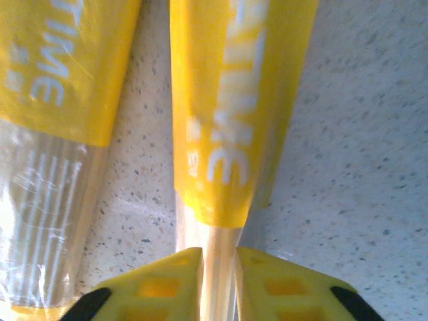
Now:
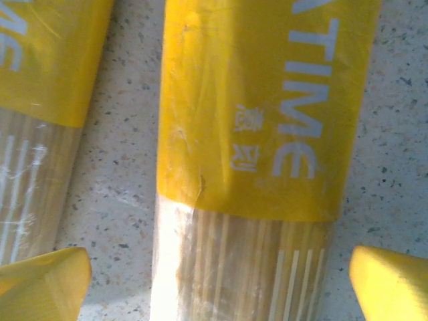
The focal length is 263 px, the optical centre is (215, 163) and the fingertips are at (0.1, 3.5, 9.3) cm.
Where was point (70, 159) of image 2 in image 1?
[99, 171]
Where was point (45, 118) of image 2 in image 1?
[81, 140]
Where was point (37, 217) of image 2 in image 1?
[74, 222]
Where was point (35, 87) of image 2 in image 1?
[73, 117]
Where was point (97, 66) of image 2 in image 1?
[119, 96]
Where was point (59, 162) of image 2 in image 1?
[91, 174]
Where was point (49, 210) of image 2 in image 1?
[83, 215]
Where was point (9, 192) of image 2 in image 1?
[53, 202]
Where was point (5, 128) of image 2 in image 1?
[51, 151]
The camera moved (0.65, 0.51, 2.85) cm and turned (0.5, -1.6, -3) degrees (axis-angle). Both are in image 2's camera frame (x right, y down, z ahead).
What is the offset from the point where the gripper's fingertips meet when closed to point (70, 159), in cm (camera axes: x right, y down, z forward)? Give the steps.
Same point in image 1: (99, 171)
Lens distortion: small
Corrected for the turn = (99, 171) rotated by (-0.5, 1.6, 3) degrees = (107, 167)
Shift in x = 107 - 70 = 37 px
Pixels from centre = 107 - 215 = -108 px
Depth = (focal length · move right - pixels from centre · move ahead) / shift = (263 · 0.65 - (-108) · 2.85) / 37 = (170.95 - (-307.8)) / 37 = 478.75 / 37 = 12.9 cm
Right of the camera = (x - centre x) · depth / focal length = (70 - 215) · 12.9 / 263 = -7.1 cm
Down from the camera = (y - centre y) · depth / focal length = (159 - 163) · 12.9 / 263 = -0.2 cm
Offset = (right, down, depth) - fingertips = (-7.1, -0.2, 12.9) - (0.1, 3.5, 9.3) = (-7.2, -3.7, 3.6) cm
Between the fingers? no
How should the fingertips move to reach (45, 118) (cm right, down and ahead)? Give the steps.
Same point in image 1: (81, 140)
Lens distortion: small
Corrected for the turn = (81, 140) rotated by (-0.5, 1.6, 3) degrees = (92, 136)
Shift in x = 92 - 45 = 47 px
Pixels from centre = 92 - 215 = -123 px
Depth = (focal length · move right - pixels from centre · move ahead) / shift = (263 · 0.65 - (-123) · 2.85) / 47 = (170.95 - (-350.55)) / 47 = 521.5 / 47 = 11.1 cm
Right of the camera = (x - centre x) · depth / focal length = (45 - 215) · 11.1 / 263 = -7.2 cm
Down from the camera = (y - centre y) · depth / focal length = (118 - 163) · 11.1 / 263 = -1.9 cm
Offset = (right, down, depth) - fingertips = (-7.2, -1.9, 11.1) - (0.1, 3.5, 9.3) = (-7.3, -5.4, 1.8) cm
Between the fingers? no
